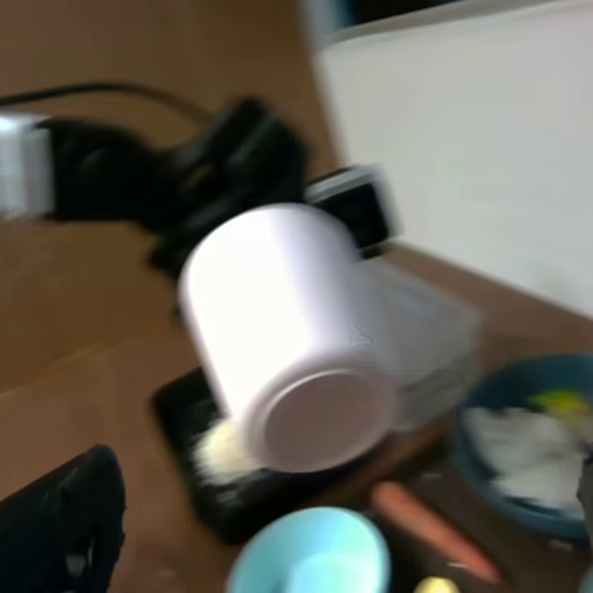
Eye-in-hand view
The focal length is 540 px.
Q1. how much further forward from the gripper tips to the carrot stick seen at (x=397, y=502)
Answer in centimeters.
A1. 27.4

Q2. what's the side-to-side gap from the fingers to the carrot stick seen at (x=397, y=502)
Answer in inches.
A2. 1.8 right

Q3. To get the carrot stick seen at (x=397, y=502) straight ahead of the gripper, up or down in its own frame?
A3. down

